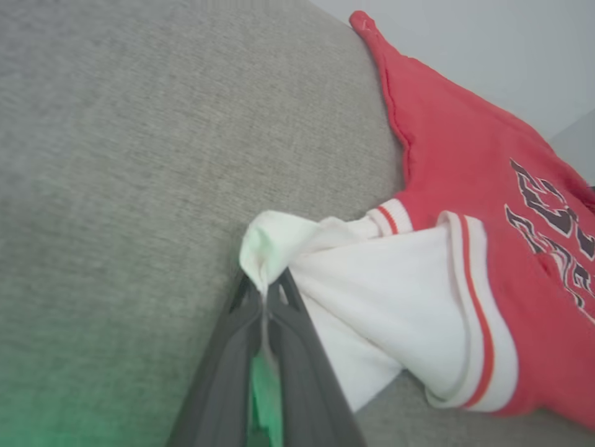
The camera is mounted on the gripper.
How much further from the lens than the worktop at (59, 187) is the white cloth at (387, 291)?
1: 0.024 meters 2: 0.013 meters
1
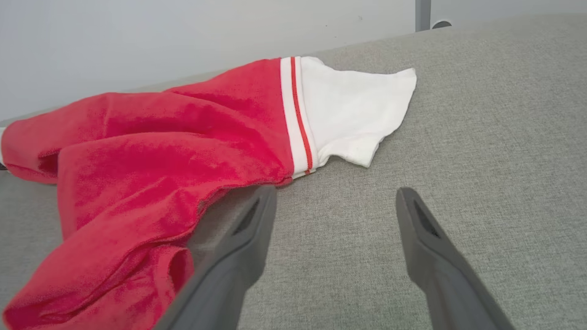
How much further from the lens than pixel (220, 279) is the garment at (173, 166)?
1: 0.307 meters 2: 0.148 meters
2
